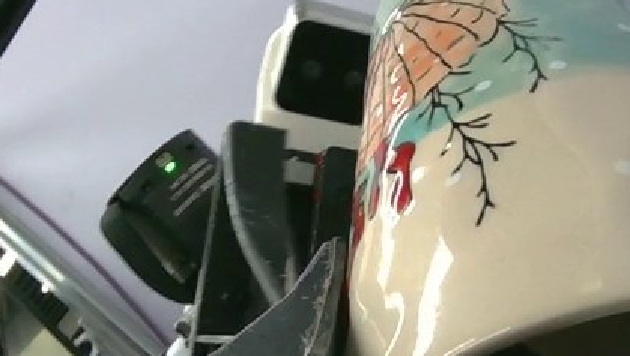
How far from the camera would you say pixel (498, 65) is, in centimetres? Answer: Somewhere near 11.3 cm.
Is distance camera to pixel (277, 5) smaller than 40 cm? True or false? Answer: false
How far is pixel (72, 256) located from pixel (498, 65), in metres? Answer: Approximately 0.927 m.
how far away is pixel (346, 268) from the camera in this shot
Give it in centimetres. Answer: Around 12.1 cm.
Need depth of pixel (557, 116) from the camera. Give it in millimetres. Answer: About 96 mm from the camera.
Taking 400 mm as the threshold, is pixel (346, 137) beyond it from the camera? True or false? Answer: false
